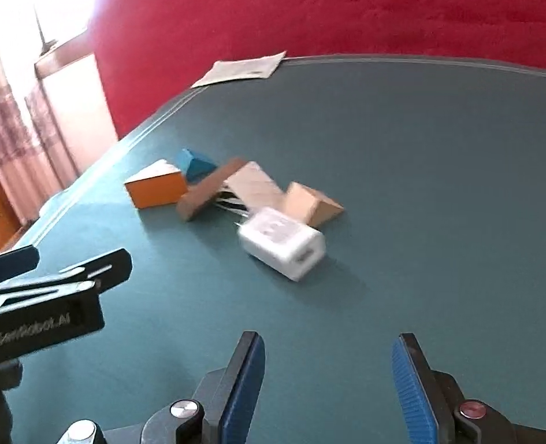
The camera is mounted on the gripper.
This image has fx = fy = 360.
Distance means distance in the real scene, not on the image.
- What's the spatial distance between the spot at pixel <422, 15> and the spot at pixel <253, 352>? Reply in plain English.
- Measured point to point, the spot at pixel <422, 15> and the spot at pixel <253, 352> are 56.3cm apart.
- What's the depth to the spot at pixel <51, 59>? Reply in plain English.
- The camera sees the spot at pixel <51, 59> at a depth of 139.6cm.
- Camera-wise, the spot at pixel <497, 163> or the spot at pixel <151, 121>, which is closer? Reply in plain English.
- Of the spot at pixel <497, 163> and the spot at pixel <151, 121>, the shallower in depth is the spot at pixel <497, 163>.
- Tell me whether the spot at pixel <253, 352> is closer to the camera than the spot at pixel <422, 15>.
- Yes
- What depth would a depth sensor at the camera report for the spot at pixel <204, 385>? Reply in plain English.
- The estimated depth of the spot at pixel <204, 385> from the camera is 8.6cm.
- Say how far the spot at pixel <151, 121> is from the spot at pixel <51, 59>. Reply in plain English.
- The distance of the spot at pixel <151, 121> from the spot at pixel <51, 59> is about 147.4cm.
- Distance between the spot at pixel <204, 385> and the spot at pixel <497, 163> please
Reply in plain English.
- The direct distance between the spot at pixel <204, 385> and the spot at pixel <497, 163> works out to 26.9cm.
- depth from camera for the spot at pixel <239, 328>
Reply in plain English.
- The spot at pixel <239, 328> sits 18.7cm from the camera.
